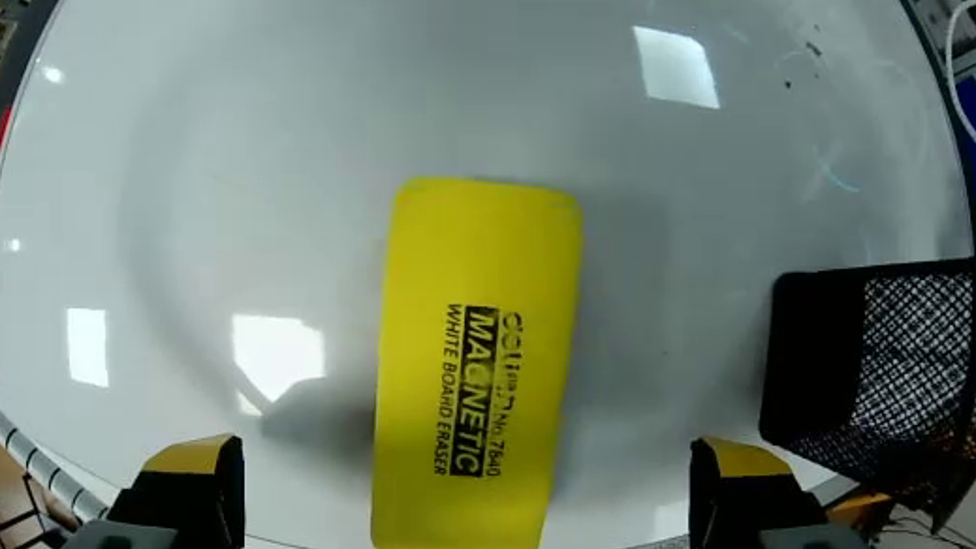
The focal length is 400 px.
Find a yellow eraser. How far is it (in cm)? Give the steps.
Position in the image: (480, 294)
Edges: (381, 364), (564, 381)
Apparent size = sqrt((564 - 381)^2 + (381 - 364)^2) = 184 px
Real size: about 4.8 cm
Distance from the camera = focal length * real size / apparent size = 400 * 4.8 / 184 = 10.4 cm
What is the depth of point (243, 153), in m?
0.126
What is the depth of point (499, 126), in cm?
12.8
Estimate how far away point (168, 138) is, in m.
0.126
